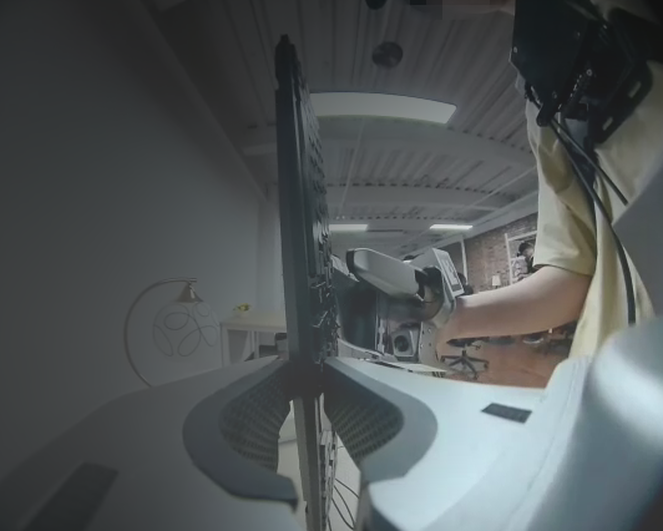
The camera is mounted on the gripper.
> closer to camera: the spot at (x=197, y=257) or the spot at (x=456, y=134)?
the spot at (x=197, y=257)
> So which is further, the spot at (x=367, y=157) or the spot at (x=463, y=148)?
the spot at (x=367, y=157)
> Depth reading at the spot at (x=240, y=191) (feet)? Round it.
about 7 feet
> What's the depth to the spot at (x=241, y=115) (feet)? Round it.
about 5 feet
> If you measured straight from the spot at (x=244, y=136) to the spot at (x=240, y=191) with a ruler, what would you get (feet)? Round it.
about 2 feet
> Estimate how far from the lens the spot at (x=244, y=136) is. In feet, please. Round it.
about 6 feet
